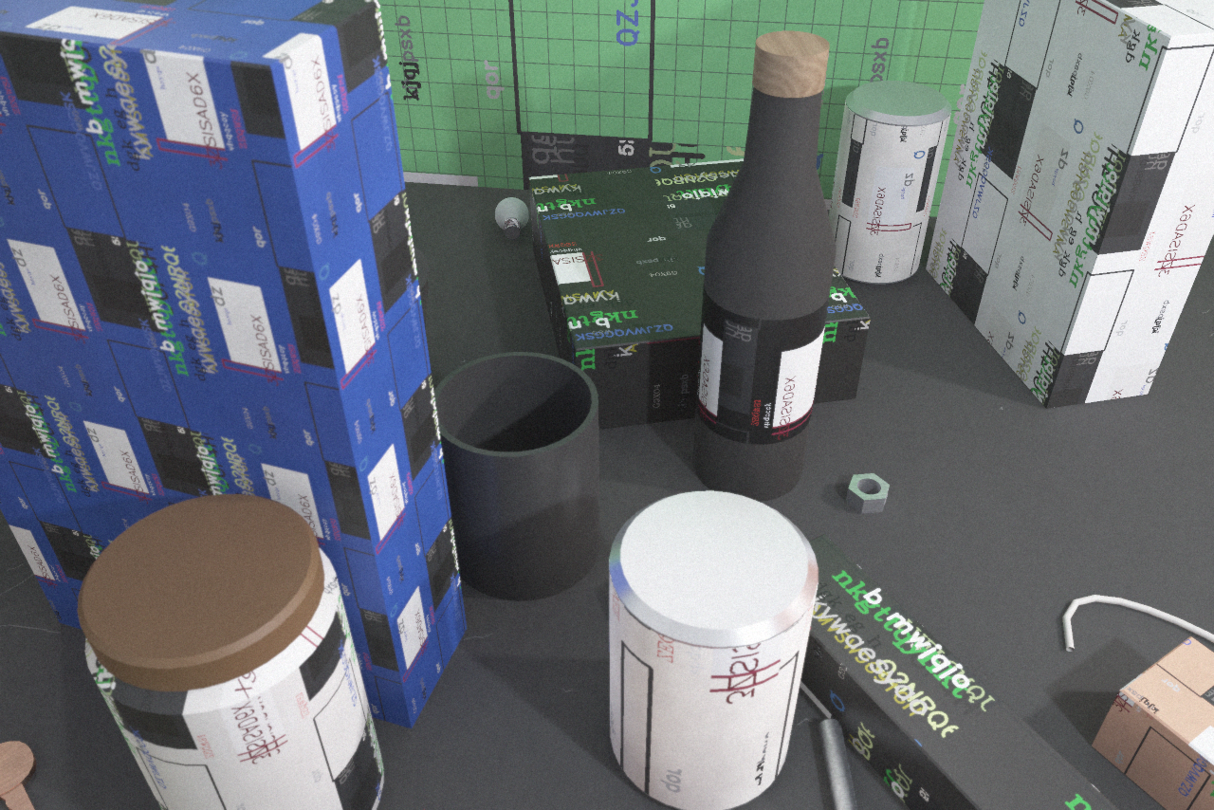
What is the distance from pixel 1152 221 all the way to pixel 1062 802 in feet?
1.02

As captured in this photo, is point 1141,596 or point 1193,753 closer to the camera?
point 1193,753

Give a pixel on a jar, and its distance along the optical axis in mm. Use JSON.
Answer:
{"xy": [231, 660], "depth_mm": 305}

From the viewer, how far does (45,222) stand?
1.045ft

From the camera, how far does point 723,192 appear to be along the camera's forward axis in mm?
691

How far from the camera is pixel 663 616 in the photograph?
1.124ft

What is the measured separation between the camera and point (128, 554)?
0.33 meters

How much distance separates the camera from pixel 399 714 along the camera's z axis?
43.1 centimetres

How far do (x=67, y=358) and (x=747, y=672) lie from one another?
0.845ft

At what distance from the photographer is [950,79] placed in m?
0.73

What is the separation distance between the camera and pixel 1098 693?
1.469 feet

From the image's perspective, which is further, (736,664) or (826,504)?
(826,504)

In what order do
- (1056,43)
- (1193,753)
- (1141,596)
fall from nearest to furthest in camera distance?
(1193,753) → (1141,596) → (1056,43)

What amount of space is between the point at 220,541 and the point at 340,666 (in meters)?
0.06

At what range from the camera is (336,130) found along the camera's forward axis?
291 mm

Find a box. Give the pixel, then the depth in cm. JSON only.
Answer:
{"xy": [220, 302], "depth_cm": 31.5}

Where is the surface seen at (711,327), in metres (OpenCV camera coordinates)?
(0.050, -0.037, 0.492)

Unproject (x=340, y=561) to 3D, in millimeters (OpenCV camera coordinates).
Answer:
(-98, 57, 377)

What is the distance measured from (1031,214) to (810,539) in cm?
23.6
